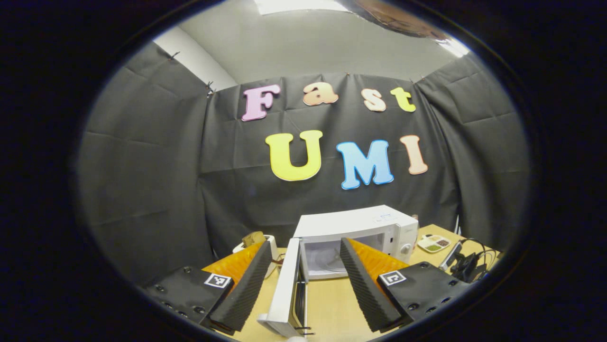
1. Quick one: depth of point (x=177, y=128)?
26.8 in
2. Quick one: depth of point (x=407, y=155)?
33.9 in
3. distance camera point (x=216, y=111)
38.3 in
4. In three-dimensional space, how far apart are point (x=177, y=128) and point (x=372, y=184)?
51.1 in
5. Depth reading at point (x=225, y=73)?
77.0 in
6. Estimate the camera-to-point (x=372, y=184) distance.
33.4 in
